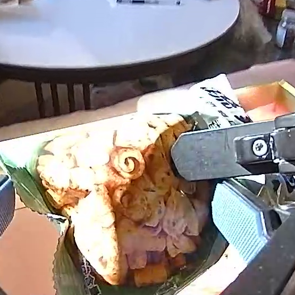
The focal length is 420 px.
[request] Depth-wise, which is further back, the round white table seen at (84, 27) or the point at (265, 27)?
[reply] the point at (265, 27)
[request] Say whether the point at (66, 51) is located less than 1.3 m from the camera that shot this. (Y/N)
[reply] Y
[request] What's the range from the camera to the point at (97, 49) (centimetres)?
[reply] 73 cm
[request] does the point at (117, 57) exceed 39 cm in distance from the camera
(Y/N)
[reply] Y
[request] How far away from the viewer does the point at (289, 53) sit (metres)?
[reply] 0.92 m
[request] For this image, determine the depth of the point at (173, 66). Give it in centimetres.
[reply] 73 cm
